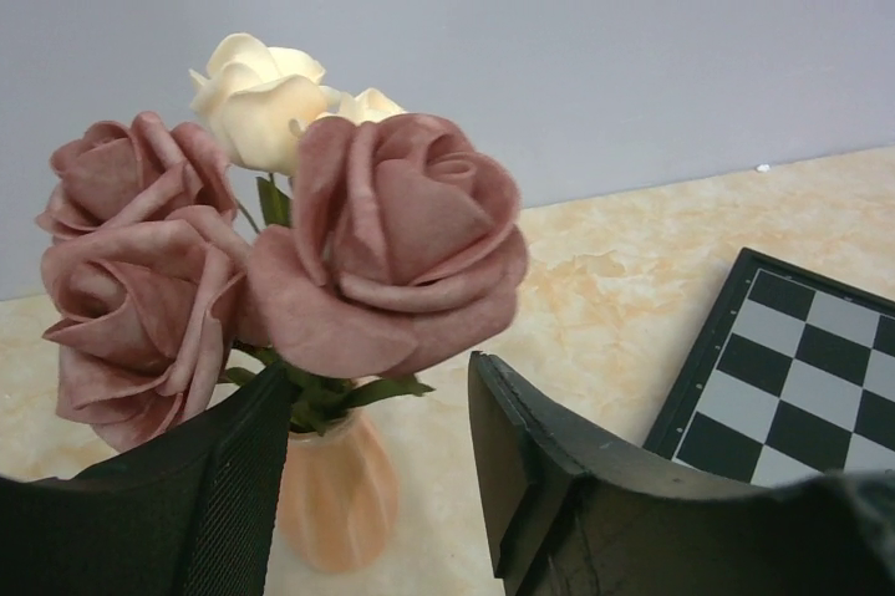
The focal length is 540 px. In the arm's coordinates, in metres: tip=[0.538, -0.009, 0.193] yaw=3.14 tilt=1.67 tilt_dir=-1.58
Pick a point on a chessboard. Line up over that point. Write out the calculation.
Chessboard: pixel (782, 413)
Going straight down, the gripper lands at: (385, 368)
Offset right in the image ≈ 0.213 m
Offset up in the image ≈ 0.075 m (measured parallel to the ground, though from here the point appears below the landing spot)
Image right, in the arm's axes = (cos(yaw), sin(yaw)) = (cos(3.14), sin(3.14)) = (-1.000, 0.002)
Image up, in the arm's axes = (-sin(yaw), cos(yaw)) = (-0.002, -1.000)
Move = offset right × image right + offset up × image up = 0.213 × (-1.000, 0.002) + 0.075 × (-0.002, -1.000) = (-0.213, -0.075) m
Goal = tip + move = (0.538, -0.009) + (-0.213, -0.075) = (0.325, -0.084) m
Length of the move = √((-0.213)² + (-0.075)²) = 0.226 m
Lined up before moving (within 0.02 m)? 0.226 ≥ 0.02, so no
